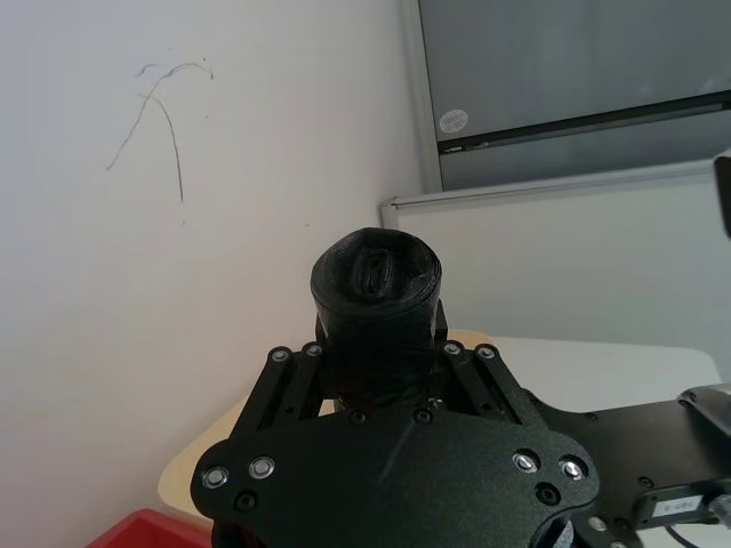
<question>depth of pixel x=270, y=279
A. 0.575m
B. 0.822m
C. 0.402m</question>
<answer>A. 0.575m</answer>
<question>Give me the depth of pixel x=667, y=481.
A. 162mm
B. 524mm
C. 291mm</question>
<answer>A. 162mm</answer>
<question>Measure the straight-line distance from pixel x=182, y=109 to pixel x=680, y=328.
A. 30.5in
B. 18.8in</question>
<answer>A. 30.5in</answer>
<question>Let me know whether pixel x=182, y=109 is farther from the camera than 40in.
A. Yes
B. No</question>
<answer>B. No</answer>
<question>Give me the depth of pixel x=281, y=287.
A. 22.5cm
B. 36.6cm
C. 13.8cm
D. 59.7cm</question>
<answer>D. 59.7cm</answer>
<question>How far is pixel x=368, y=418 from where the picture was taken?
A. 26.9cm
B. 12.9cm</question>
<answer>B. 12.9cm</answer>
